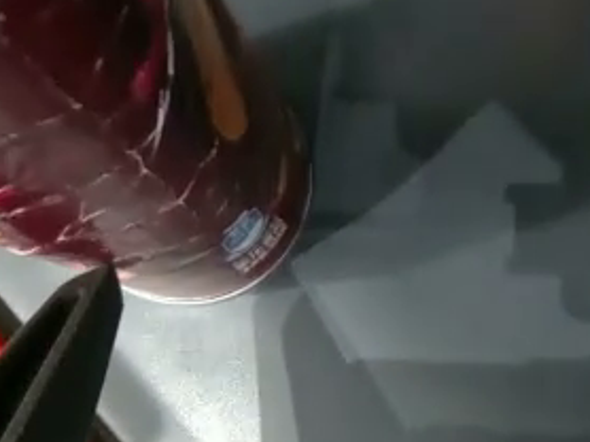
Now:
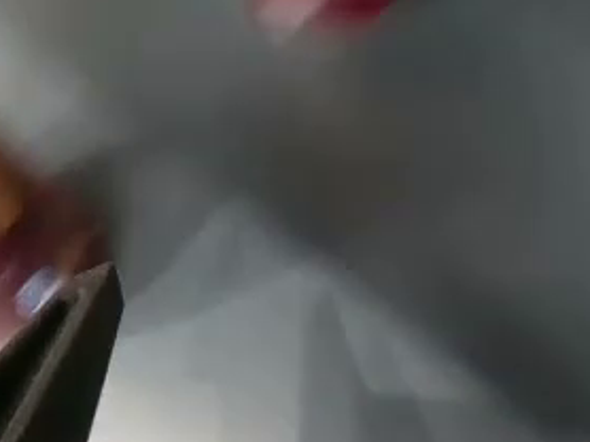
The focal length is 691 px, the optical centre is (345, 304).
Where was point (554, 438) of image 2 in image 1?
out of view
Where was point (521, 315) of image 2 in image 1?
out of view
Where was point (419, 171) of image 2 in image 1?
out of view
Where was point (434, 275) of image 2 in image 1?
out of view
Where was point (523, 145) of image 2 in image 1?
out of view
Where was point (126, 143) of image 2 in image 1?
out of view
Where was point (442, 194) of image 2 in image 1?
out of view
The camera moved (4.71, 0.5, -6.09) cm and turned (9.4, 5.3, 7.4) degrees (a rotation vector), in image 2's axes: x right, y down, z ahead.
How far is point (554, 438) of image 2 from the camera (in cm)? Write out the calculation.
Match in image 1: out of view, so can't triangulate
Depth by eye ≈ 25.5 cm
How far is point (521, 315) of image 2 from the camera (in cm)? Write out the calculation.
Match in image 1: out of view, so can't triangulate
Depth by eye ≈ 26.8 cm
